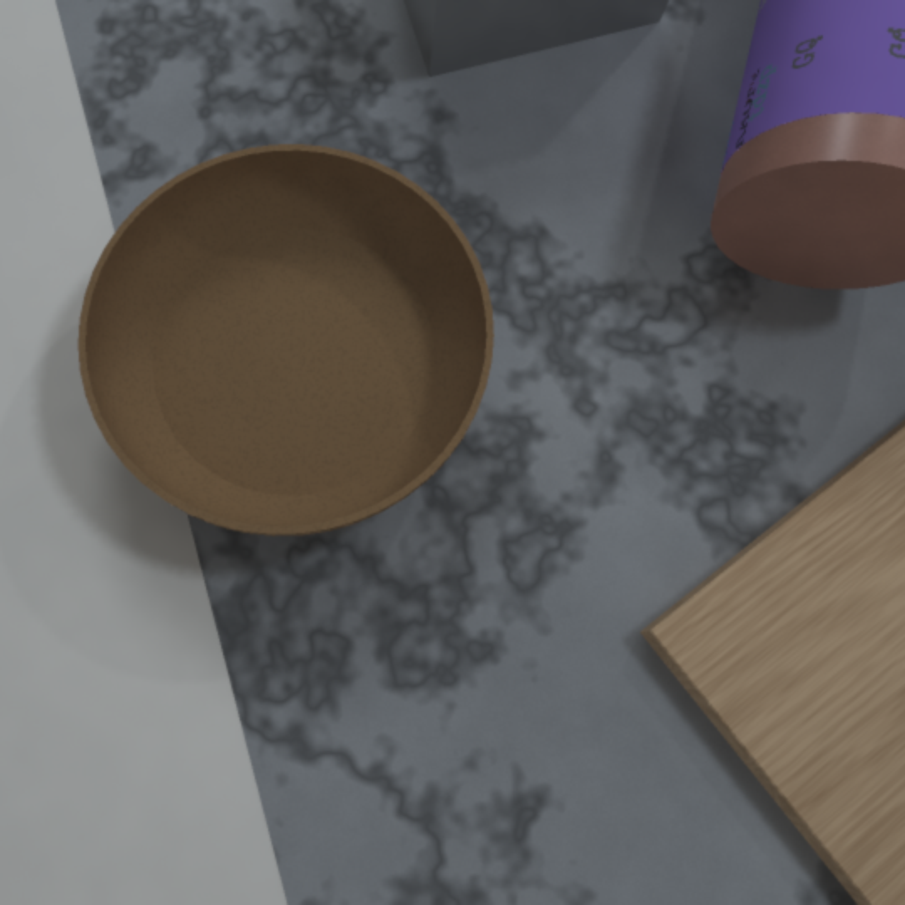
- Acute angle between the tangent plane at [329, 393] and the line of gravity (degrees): 90 degrees
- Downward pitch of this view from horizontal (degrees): 75 degrees
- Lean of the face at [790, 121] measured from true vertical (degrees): 41 degrees
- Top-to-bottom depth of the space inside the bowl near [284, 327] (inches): 1.0 inches
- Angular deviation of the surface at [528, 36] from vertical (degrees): 0 degrees
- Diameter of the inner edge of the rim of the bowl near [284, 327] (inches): 4.6 inches
